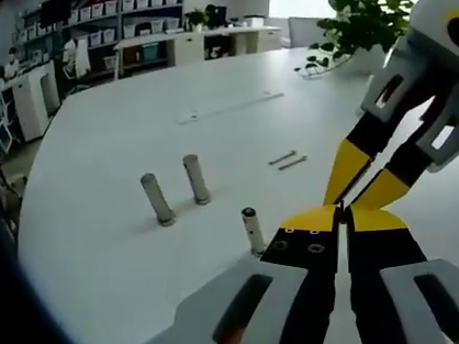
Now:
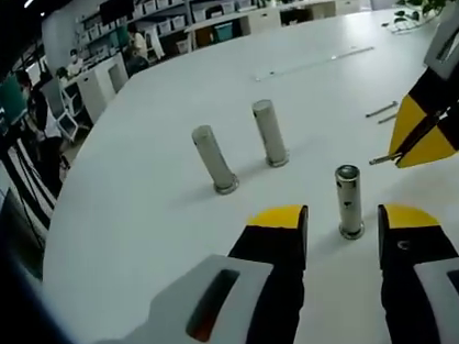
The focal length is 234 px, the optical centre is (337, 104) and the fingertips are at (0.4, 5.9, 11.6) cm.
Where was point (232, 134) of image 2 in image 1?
[166, 175]
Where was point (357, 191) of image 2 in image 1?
[257, 225]
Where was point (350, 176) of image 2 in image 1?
[251, 215]
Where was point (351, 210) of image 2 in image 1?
[255, 237]
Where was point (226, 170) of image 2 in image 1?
[166, 207]
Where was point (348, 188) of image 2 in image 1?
[251, 222]
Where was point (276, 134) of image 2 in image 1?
[200, 179]
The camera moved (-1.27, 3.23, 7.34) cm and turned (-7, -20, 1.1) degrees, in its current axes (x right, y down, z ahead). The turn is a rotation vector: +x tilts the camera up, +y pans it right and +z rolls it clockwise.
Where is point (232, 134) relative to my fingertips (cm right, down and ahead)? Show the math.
In image 1: (166, 175)
Lens distortion: too large to triangulate
Estimated depth ≈ 27.5 cm
Right of the camera ≈ -13.4 cm
Down from the camera ≈ 3.9 cm
Offset = (right, down, depth) - fingertips = (-13.4, 3.9, 27.5) - (0.4, 5.9, 11.6) = (-13.8, -2.0, 15.9) cm
If I closed now, would that point be between the fingertips? no
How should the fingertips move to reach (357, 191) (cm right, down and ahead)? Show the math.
In image 1: (257, 225)
Lens distortion: too large to triangulate
Estimated depth ≈ 12.7 cm
Right of the camera ≈ 1.2 cm
Down from the camera ≈ 5.0 cm
Offset = (right, down, depth) - fingertips = (1.2, 5.0, 12.7) - (0.4, 5.9, 11.6) = (0.8, -0.9, 1.1) cm
If I closed now, would that point be between the fingertips? maybe
